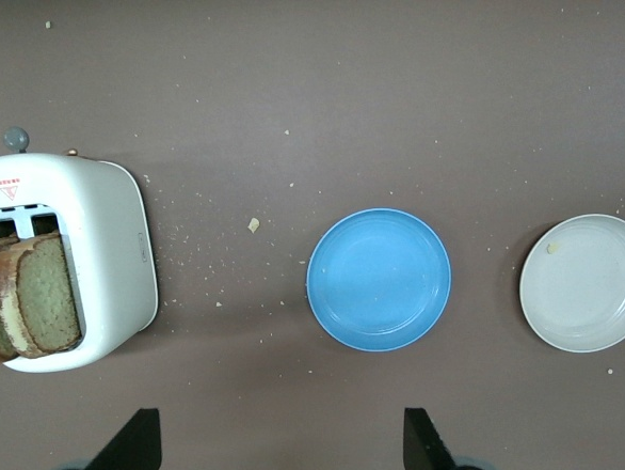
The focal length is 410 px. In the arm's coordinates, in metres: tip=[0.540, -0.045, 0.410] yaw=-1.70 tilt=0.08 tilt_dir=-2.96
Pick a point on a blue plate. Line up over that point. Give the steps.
Blue plate: at (380, 278)
Going straight down, the gripper lands at: (295, 257)
Gap right in the picture ≈ 0.118 m
Gap up in the picture ≈ -0.031 m
Picture right, in the arm's axes = (cos(yaw), sin(yaw)) = (cos(-1.70), sin(-1.70)) = (-0.129, -0.992)
Picture up, in the arm's axes = (-sin(yaw), cos(yaw)) = (0.992, -0.129)
Move = gap right × picture right + gap up × picture up = 0.118 × (-0.129, -0.992) + (-0.031) × (0.992, -0.129) = (-0.046, -0.113) m
New position = tip + move = (0.540, -0.045) + (-0.046, -0.113) = (0.494, -0.158) m
Length of the move = √((-0.046)² + (-0.113)²) = 0.122 m
Already lined up (within 0.02 m)? 0.122 ≥ 0.02, so no
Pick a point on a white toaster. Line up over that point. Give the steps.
White toaster: at (109, 246)
Going straight down, the gripper lands at: (295, 257)
Gap right in the picture ≈ -0.194 m
Gap up in the picture ≈ 0.037 m
Picture right, in the arm's axes = (cos(yaw), sin(yaw)) = (cos(-1.70), sin(-1.70)) = (-0.129, -0.992)
Picture up, in the arm's axes = (-sin(yaw), cos(yaw)) = (0.992, -0.129)
Move = gap right × picture right + gap up × picture up = -0.194 × (-0.129, -0.992) + 0.037 × (0.992, -0.129) = (0.062, 0.188) m
New position = tip + move = (0.540, -0.045) + (0.062, 0.188) = (0.602, 0.143) m
Length of the move = √(0.062² + 0.188²) = 0.198 m
Already lined up (within 0.02 m)? 0.198 ≥ 0.02, so no
